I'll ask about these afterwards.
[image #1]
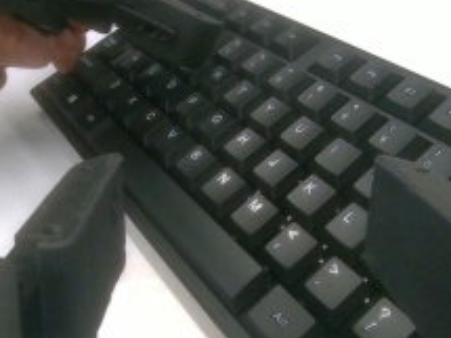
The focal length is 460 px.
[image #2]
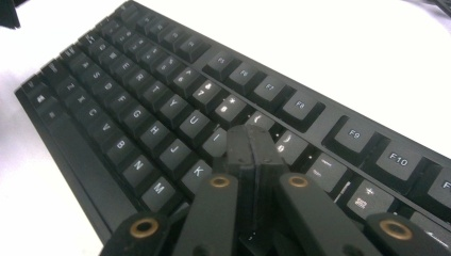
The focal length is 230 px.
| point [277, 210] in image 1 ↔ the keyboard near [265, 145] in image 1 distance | 3 centimeters |
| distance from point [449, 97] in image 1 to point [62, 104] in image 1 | 19 centimeters |
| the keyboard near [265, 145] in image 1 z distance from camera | 19 centimeters |
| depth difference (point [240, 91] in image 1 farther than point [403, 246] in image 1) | 12 centimeters |
